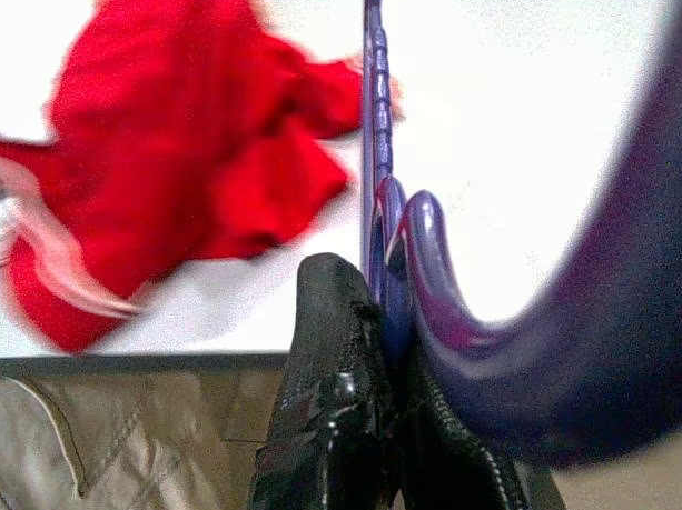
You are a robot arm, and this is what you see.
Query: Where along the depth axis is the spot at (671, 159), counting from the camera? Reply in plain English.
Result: The photo places the spot at (671, 159) at a depth of 0.054 m.
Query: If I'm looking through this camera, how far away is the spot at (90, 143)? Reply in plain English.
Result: The distance from the camera to the spot at (90, 143) is 0.215 m.
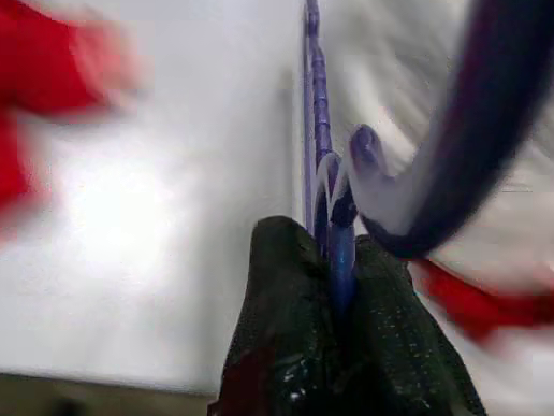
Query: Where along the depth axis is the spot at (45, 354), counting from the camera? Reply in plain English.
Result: The photo places the spot at (45, 354) at a depth of 0.219 m.
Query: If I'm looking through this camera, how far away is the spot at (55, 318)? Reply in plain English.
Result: The distance from the camera to the spot at (55, 318) is 0.225 m.
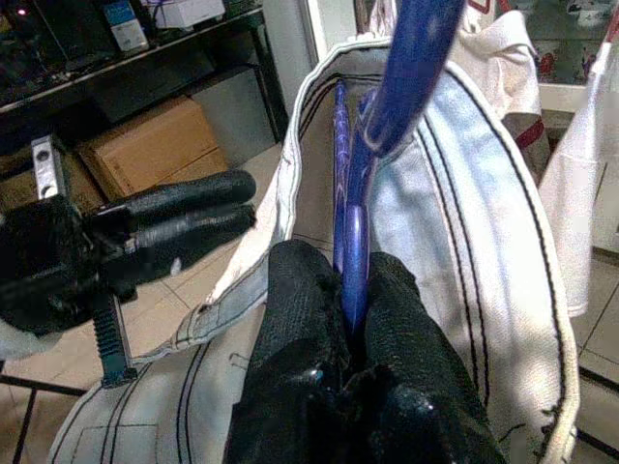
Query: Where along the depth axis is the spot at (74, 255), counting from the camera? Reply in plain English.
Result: The photo places the spot at (74, 255) at a depth of 0.162 m.
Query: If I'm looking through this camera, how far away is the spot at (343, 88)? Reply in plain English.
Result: The distance from the camera to the spot at (343, 88) is 0.131 m.
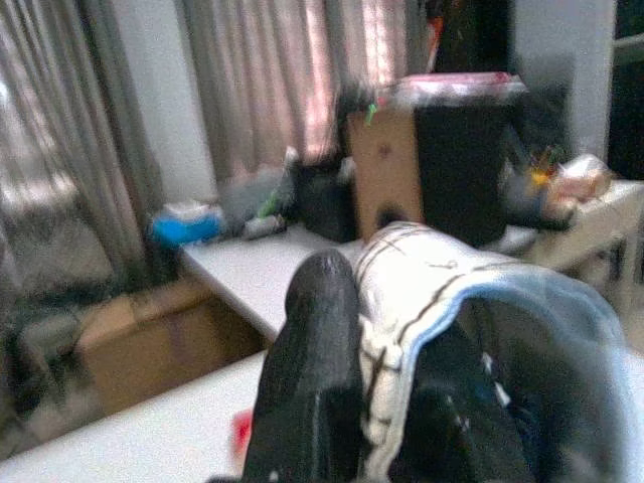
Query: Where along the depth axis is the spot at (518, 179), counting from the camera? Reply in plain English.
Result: The photo places the spot at (518, 179) at a depth of 1.063 m.
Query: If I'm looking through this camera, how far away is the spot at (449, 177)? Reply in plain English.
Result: The distance from the camera to the spot at (449, 177) is 0.844 m.
